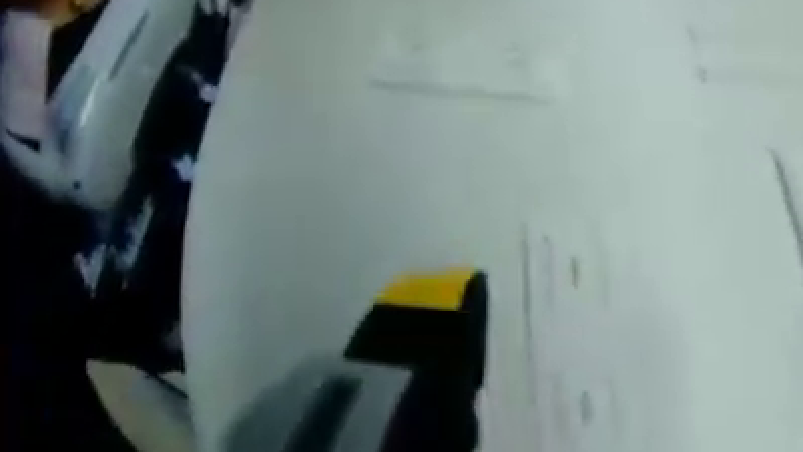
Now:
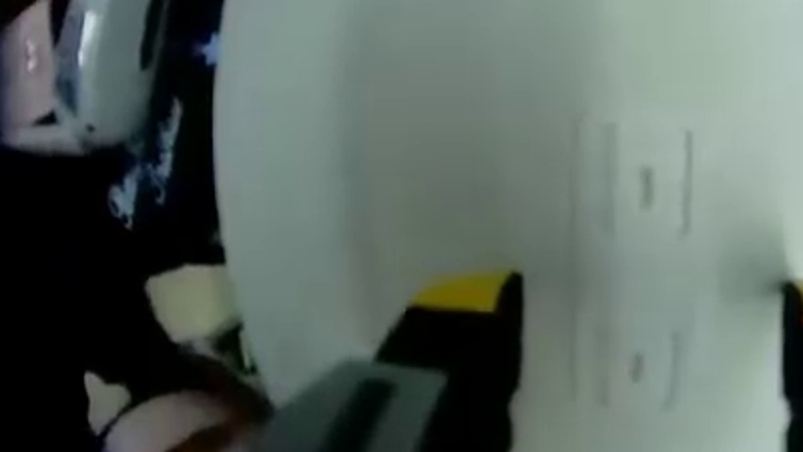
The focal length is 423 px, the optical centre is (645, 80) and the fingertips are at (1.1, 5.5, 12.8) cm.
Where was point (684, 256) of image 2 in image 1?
[611, 323]
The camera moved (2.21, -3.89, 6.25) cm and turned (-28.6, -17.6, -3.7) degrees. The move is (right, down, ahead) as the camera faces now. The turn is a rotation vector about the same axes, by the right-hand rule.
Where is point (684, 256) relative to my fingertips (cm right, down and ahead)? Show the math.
Same point in image 1: (611, 323)
Lens distortion: too large to triangulate
Depth by eye ≈ 11.8 cm
Right of the camera ≈ 1.2 cm
Down from the camera ≈ 5.2 cm
Offset = (right, down, depth) - fingertips = (1.2, 5.2, 11.8) - (1.1, 5.5, 12.8) = (0.1, -0.3, -1.0) cm
Is that point where the fingertips would close? yes
